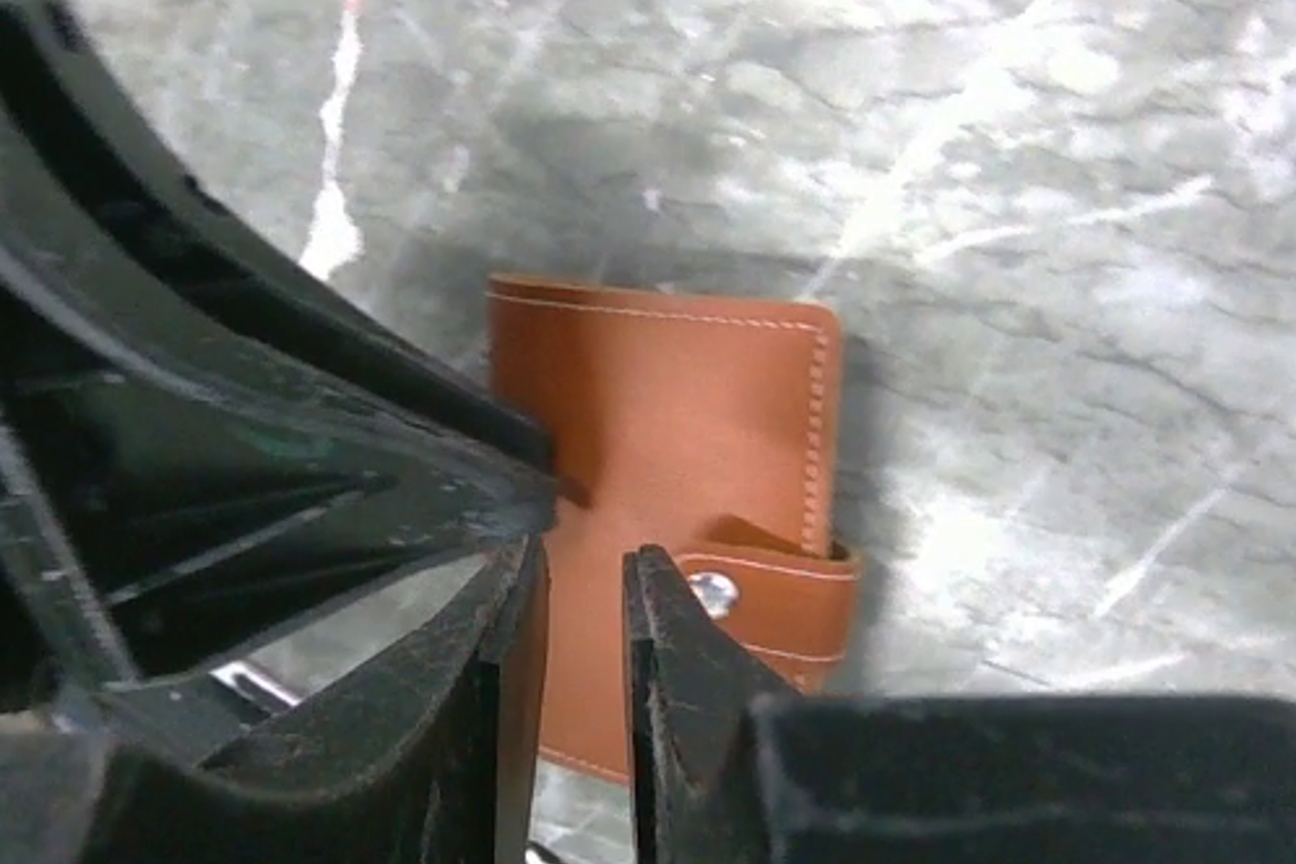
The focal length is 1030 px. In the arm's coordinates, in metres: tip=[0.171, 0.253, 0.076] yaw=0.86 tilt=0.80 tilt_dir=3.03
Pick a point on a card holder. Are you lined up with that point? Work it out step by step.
Card holder: pixel (688, 409)
Spot straight below the gripper: (733, 472)
Offset right in the image: about -0.009 m
Offset up in the image: about 0.011 m
Image right, in the arm's axes = (cos(yaw), sin(yaw)) = (cos(0.86), sin(0.86)) = (0.652, 0.758)
Image up, in the arm's axes = (-sin(yaw), cos(yaw)) = (-0.758, 0.652)
Move = offset right * image right + offset up * image up = -0.009 * (0.652, 0.758) + 0.011 * (-0.758, 0.652) = (-0.014, 0.000) m
Goal = tip + move = (0.171, 0.253) + (-0.014, 0.000) = (0.157, 0.253) m
Distance to move = sqrt((-0.014)^2 + 0.000^2) = 0.014 m
Lined up (within 0.02 m)? 0.014 < 0.02, so yes
